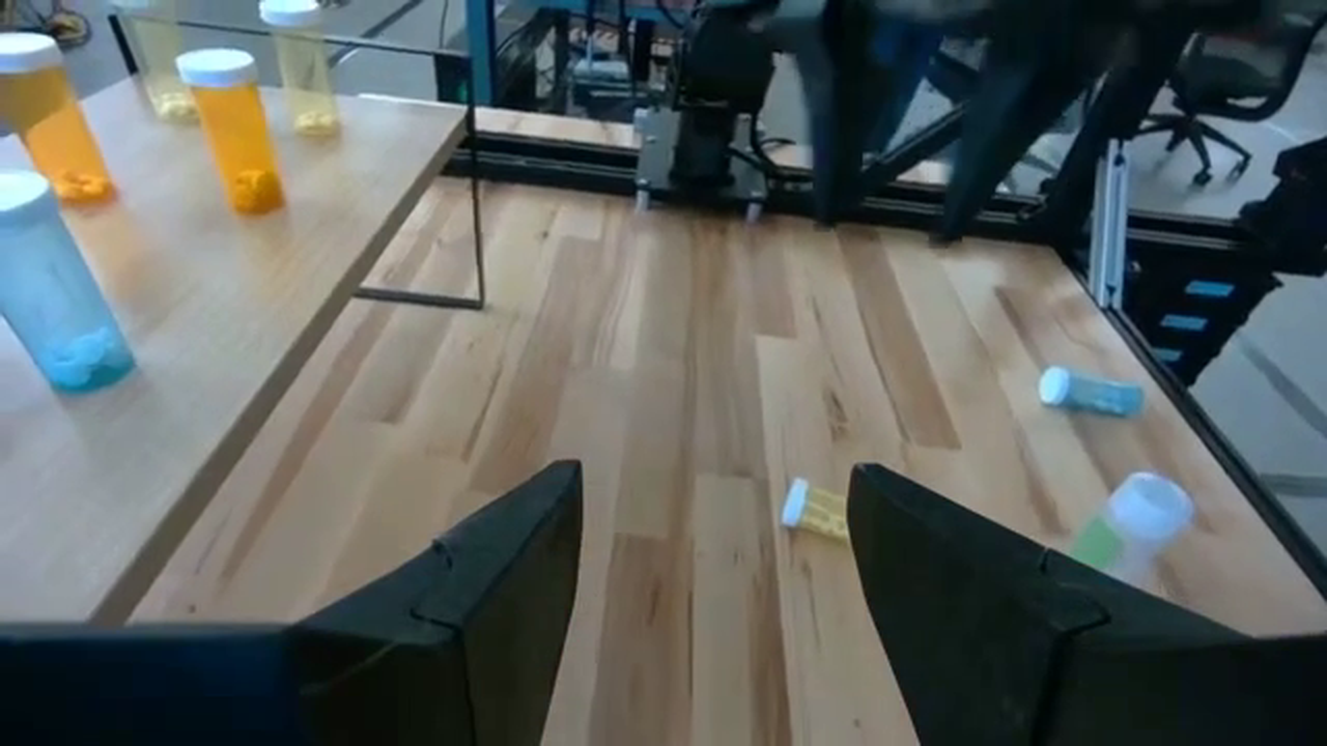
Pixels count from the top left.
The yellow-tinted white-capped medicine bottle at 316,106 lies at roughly 14.0 inches from the camera.
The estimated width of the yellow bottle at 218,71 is 0.9 inches.
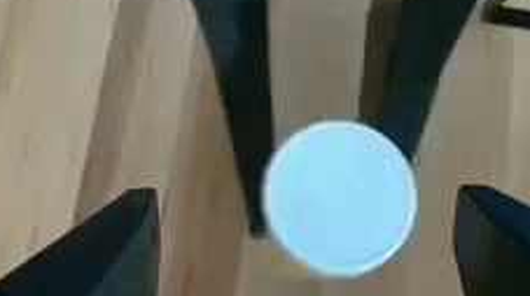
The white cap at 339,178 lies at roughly 5.1 inches from the camera.
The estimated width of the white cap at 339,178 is 1.0 inches.
